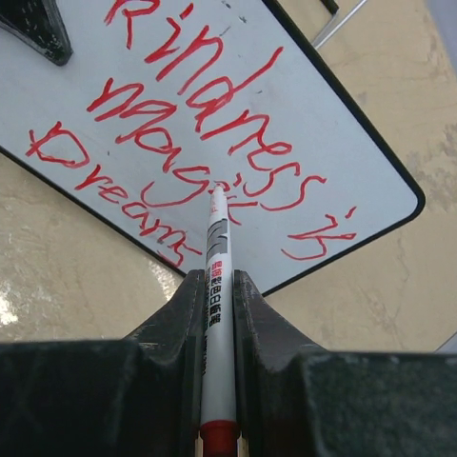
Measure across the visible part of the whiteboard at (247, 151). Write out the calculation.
Physical span ~ 25.5 cm
Opposite edges: (66, 28), (374, 238)
Span in the image = sqrt((374 - 66)**2 + (238 - 28)**2) = 373 px
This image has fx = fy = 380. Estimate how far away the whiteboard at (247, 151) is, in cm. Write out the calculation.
Depth = focal length * physical span / span in the image = 380 * 25.5 / 373 = 26.0 cm
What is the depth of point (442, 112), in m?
0.52
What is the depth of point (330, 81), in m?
0.22
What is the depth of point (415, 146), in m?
0.50
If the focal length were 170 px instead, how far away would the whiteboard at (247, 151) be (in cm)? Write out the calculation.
Depth = focal length * physical span / span in the image = 170 * 25.5 / 373 = 11.6 cm
